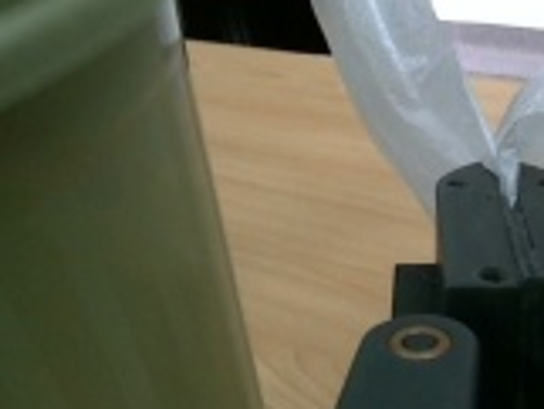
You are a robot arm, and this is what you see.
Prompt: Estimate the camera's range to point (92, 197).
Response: Approx. 158 mm

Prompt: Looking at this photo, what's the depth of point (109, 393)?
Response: Approx. 177 mm

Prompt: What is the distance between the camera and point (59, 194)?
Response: Approx. 151 mm

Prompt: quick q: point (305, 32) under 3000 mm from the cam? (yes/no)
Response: Yes

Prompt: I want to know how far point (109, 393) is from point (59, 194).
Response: Approx. 52 mm

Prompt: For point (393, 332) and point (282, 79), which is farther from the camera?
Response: Point (282, 79)

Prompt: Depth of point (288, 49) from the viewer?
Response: Approx. 1707 mm

